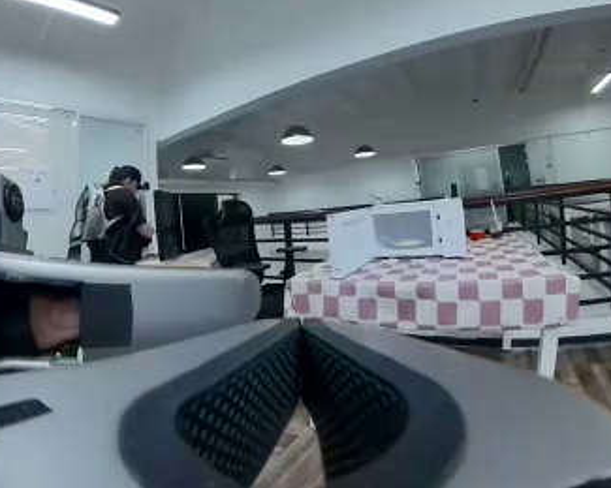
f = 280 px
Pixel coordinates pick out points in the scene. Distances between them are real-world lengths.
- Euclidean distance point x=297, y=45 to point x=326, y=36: 0.30m
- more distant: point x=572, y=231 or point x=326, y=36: point x=572, y=231
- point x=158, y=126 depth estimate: 3.40m
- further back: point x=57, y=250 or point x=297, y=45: point x=57, y=250
